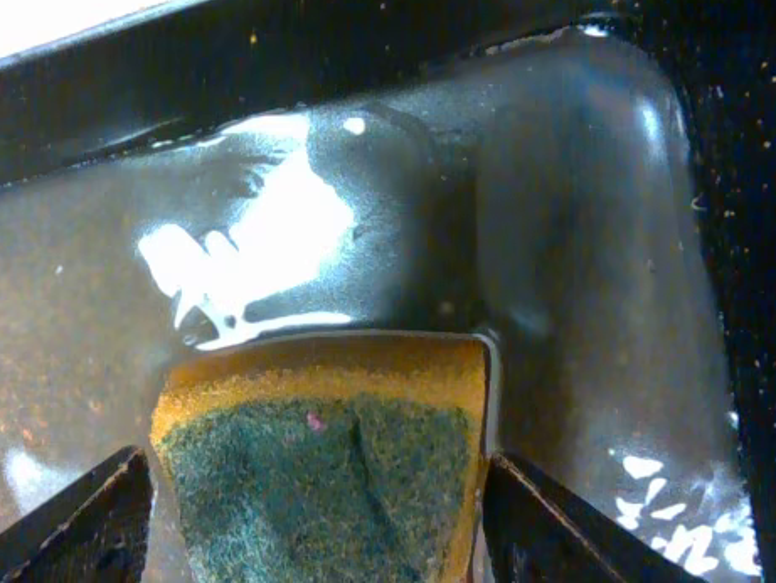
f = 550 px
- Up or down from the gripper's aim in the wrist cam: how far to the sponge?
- 0.014 metres up
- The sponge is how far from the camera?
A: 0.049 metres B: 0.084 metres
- B
